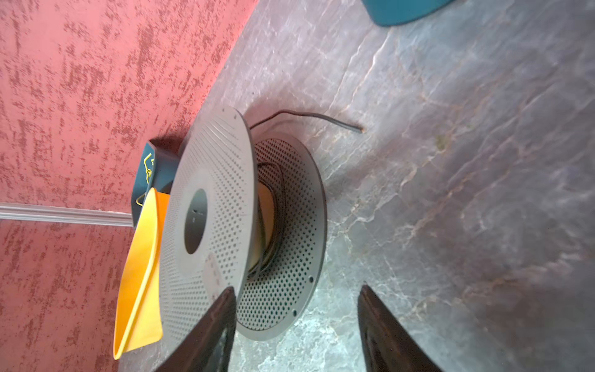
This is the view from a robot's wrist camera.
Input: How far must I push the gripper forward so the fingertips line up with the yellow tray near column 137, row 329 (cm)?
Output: 12.8 cm
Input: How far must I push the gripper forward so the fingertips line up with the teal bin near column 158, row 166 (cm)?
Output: 31.8 cm
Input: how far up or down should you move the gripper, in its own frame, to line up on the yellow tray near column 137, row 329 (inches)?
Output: 9.6 in down
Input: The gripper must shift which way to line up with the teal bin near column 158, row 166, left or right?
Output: Left
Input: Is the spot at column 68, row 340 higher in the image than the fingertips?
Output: No
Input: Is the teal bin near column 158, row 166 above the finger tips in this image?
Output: Yes
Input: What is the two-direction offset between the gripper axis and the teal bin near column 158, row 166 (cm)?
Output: 26.1 cm to the left, then 7.2 cm down
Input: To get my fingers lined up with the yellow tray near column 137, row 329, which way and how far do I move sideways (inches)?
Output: 9.2 in to the left
